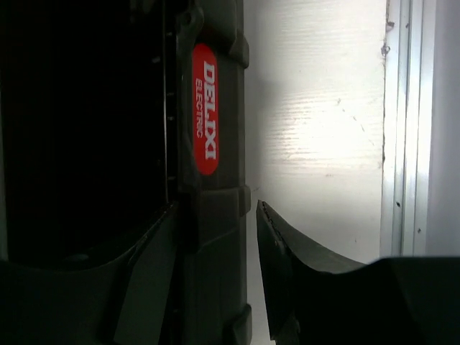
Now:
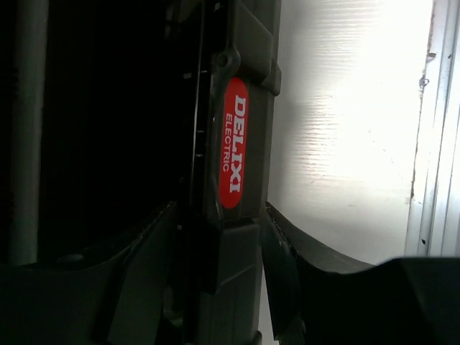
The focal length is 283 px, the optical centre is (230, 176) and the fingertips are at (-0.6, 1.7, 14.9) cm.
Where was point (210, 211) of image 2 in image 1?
[186, 171]
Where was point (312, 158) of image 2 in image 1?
[286, 133]
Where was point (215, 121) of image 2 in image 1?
[184, 80]
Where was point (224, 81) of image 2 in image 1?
[190, 39]
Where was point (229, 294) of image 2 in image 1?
[215, 259]
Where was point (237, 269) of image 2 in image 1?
[221, 232]
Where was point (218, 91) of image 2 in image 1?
[184, 51]
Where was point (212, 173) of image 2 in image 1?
[185, 133]
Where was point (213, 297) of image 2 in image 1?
[196, 257]
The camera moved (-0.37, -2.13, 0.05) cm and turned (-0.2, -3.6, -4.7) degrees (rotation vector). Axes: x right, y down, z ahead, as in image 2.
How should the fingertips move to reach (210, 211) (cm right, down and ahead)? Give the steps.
Match in image 1: (186, 171)
Lens distortion: small
Corrected for the turn = (186, 171) rotated by (0.2, 3.6, 4.7) degrees = (205, 167)
Disparity in y = 167 - 211 = -44 px
Pixels from centre = 167 - 176 = -9 px
Depth = (focal length * move down - pixels from centre * move ahead) / disparity = (283 * (-2.13) - (-9) * 0.05) / (-44) = (-602.79 - (-0.45)) / (-44) = -602.34 / (-44) = 13.7 cm
Right of the camera = (x - centre x) * depth / focal length = (210 - 230) * 13.7 / 283 = -1.0 cm
Down from the camera = (y - centre y) * depth / focal length = (211 - 176) * 13.7 / 283 = 1.7 cm
From the fingertips = (right, down, depth) - fingertips = (-1.0, 1.7, 13.7) - (-0.6, 1.7, 14.9) = (-0.4, 0.0, -1.2) cm
Between the fingers? yes
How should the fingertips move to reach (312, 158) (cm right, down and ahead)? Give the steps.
Match in image 1: (286, 133)
Lens distortion: small
Corrected for the turn = (286, 133) rotated by (0.2, 3.6, 4.7) degrees = (308, 137)
Disparity in y = 137 - 158 = -21 px
Pixels from centre = 137 - 176 = -39 px
Depth = (focal length * move down - pixels from centre * move ahead) / disparity = (283 * (-2.13) - (-39) * 0.05) / (-21) = (-602.79 - (-1.95)) / (-21) = -600.84 / (-21) = 28.6 cm
Right of the camera = (x - centre x) * depth / focal length = (312 - 230) * 28.6 / 283 = 8.3 cm
Down from the camera = (y - centre y) * depth / focal length = (158 - 176) * 28.6 / 283 = -1.8 cm
From the fingertips = (right, down, depth) - fingertips = (8.3, -1.8, 28.6) - (-0.6, 1.7, 14.9) = (8.9, -3.5, 13.7) cm
Between the fingers? no
